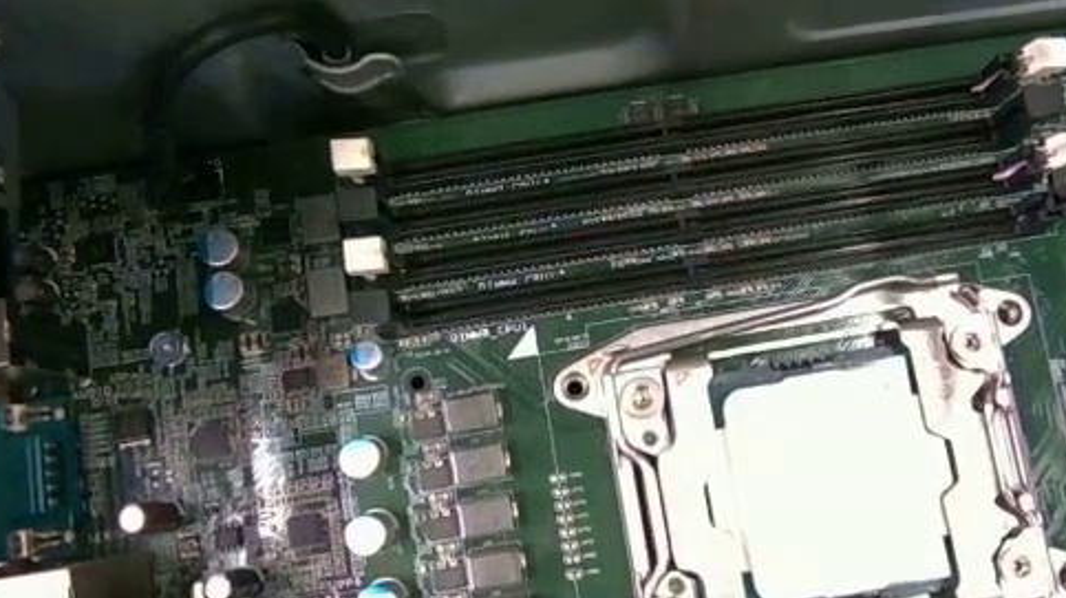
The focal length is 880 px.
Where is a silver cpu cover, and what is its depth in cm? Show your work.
Pixel: (830, 510)
Endpoints: (627, 535), (1027, 455)
Apparent size = √((1027 − 627)² + (535 − 455)²) = 408 px
Actual size ≈ 8.3 cm
Distance from the camera = focal length × actual size / apparent size = 880 × 8.3 / 408 = 17.9 cm
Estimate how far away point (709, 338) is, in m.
0.18
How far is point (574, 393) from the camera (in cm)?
18.3
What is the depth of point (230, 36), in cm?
14.5
